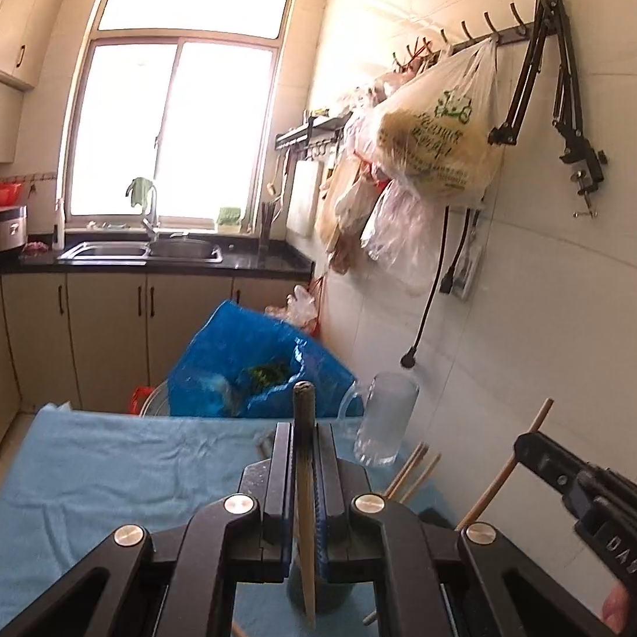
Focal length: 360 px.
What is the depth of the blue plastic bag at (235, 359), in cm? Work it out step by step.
Actual span ~ 39.3 cm
Edge pixels: (180, 358), (339, 362)
Span in the image = sqrt((339 - 180)**2 + (362 - 358)**2) = 159 px
Distance from the camera = focal length * actual span / span in the image = 360 * 39.3 / 159 = 89.0 cm
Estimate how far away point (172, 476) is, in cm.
49.1
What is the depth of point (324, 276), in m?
1.406
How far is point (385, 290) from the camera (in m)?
0.965
